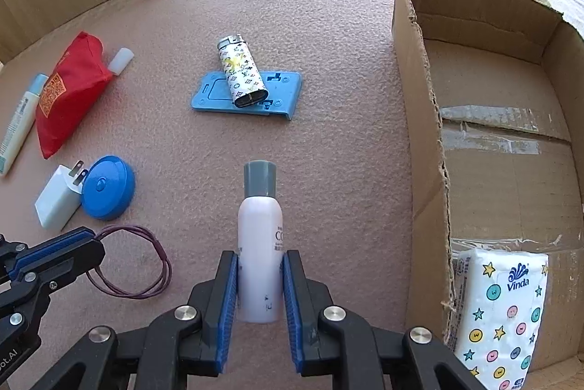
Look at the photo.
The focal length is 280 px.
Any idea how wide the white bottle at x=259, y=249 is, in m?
0.019
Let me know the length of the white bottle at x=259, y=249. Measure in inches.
2.8
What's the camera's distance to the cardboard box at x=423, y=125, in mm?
116
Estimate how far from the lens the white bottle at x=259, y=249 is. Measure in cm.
11.5
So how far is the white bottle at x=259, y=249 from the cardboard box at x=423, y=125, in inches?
3.7
